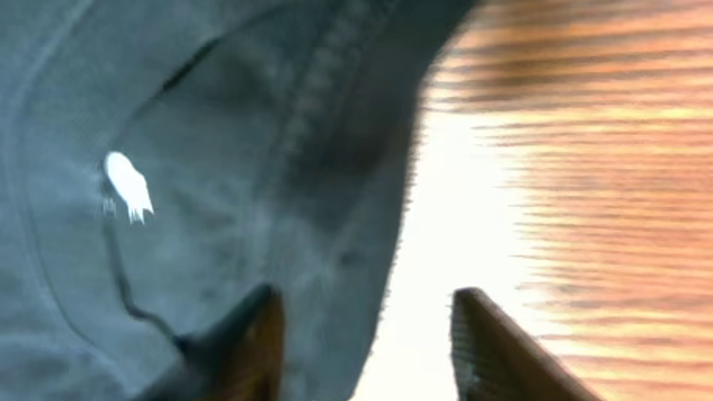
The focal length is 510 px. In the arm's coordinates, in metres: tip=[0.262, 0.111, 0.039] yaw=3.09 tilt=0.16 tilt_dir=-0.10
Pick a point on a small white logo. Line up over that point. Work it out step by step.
Small white logo: pixel (127, 180)
Spot straight below the gripper: (393, 190)
Gap right in the image ≈ -0.075 m
Gap up in the image ≈ -0.002 m
Image right, in the arm's axes = (cos(yaw), sin(yaw)) = (cos(3.09), sin(3.09)) = (-0.999, 0.052)
Image up, in the arm's axes = (-sin(yaw), cos(yaw)) = (-0.052, -0.999)
Move = gap right × image right + gap up × image up = -0.075 × (-0.999, 0.052) + (-0.002) × (-0.052, -0.999) = (0.075, -0.002) m
New position = tip + move = (0.262, 0.111) + (0.075, -0.002) = (0.337, 0.109) m
Length of the move = √(0.075² + (-0.002)²) = 0.075 m
Lined up already (within 0.02 m)? 0.075 ≥ 0.02, so no
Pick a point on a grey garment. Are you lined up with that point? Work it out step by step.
Grey garment: pixel (184, 5)
Spot straight below the gripper: (393, 190)
Gap right in the image ≈ -0.051 m
Gap up in the image ≈ 0.047 m
Image right, in the arm's axes = (cos(yaw), sin(yaw)) = (cos(3.09), sin(3.09)) = (-0.999, 0.052)
Image up, in the arm's axes = (-sin(yaw), cos(yaw)) = (-0.052, -0.999)
Move = gap right × image right + gap up × image up = -0.051 × (-0.999, 0.052) + 0.047 × (-0.052, -0.999) = (0.049, -0.050) m
New position = tip + move = (0.262, 0.111) + (0.049, -0.050) = (0.311, 0.061) m
Length of the move = √(0.049² + (-0.050)²) = 0.070 m
Lined up (within 0.02 m)? 0.070 ≥ 0.02, so no
